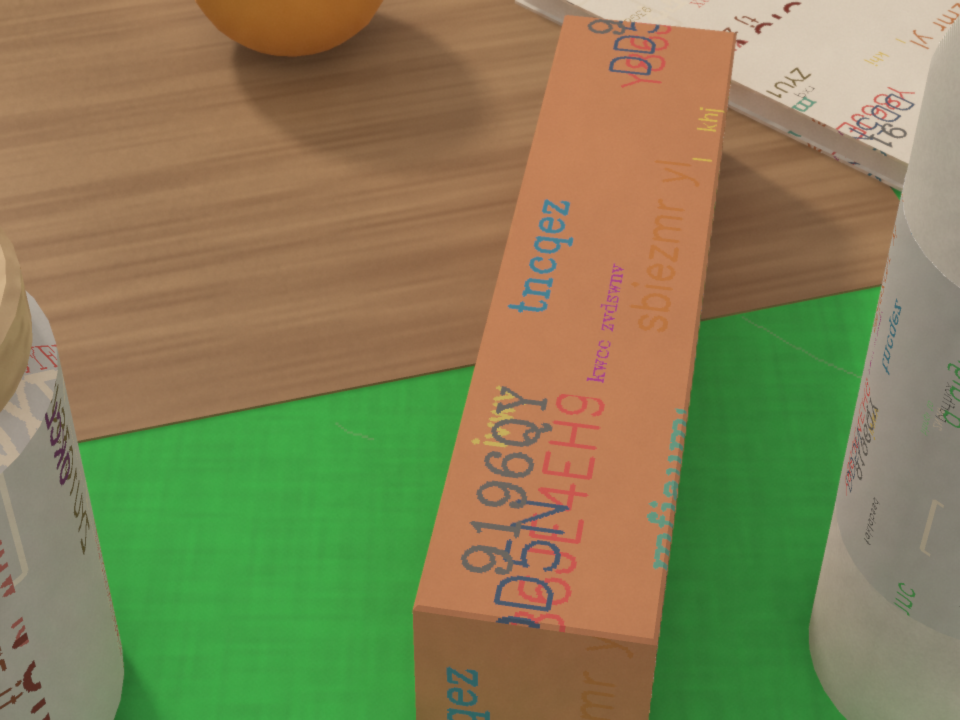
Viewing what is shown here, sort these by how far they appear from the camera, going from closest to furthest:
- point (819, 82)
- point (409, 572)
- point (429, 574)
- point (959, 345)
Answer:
point (959, 345), point (429, 574), point (409, 572), point (819, 82)

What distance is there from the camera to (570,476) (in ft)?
1.150

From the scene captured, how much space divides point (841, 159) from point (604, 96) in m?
0.080

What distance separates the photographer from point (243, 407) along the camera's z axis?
1.369 ft

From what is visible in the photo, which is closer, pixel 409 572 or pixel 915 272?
pixel 915 272

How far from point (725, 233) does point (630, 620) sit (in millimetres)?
163

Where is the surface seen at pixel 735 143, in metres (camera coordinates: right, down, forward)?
(0.070, -0.059, 0.491)

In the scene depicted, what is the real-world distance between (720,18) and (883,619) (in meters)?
0.237

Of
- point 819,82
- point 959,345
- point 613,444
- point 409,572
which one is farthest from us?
point 819,82

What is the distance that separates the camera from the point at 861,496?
1.066 ft

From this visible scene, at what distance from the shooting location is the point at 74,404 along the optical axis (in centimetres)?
41.8

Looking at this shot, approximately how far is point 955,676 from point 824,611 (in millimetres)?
34

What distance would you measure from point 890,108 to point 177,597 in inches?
9.34

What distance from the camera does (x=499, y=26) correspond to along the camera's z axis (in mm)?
531

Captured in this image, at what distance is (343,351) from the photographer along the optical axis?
1.414ft

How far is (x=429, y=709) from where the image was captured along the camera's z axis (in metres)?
0.348

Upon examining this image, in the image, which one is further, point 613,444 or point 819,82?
point 819,82

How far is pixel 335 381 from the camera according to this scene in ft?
1.390

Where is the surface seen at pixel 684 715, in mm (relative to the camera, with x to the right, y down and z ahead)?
(41, 71, 358)

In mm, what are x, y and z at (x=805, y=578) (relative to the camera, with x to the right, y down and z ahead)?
(69, 46, 383)

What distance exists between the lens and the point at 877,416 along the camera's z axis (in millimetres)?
312

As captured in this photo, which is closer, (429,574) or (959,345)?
(959,345)
